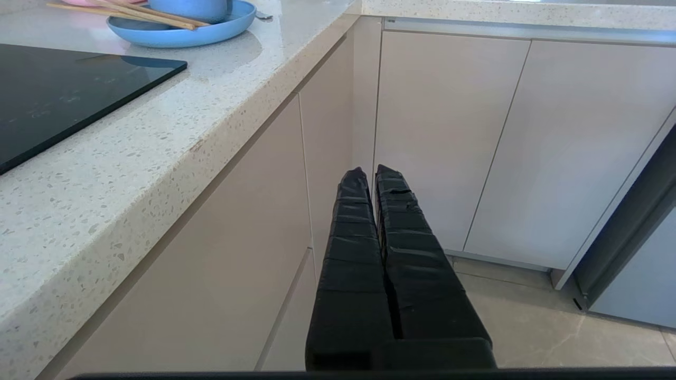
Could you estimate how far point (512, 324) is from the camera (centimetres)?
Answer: 103.6
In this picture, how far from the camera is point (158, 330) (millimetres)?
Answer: 272
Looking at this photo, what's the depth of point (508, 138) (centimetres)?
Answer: 85.9
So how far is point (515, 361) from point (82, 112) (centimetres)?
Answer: 111.0
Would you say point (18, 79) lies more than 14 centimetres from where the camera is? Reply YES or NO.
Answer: YES
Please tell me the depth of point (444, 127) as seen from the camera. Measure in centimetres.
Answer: 88.4
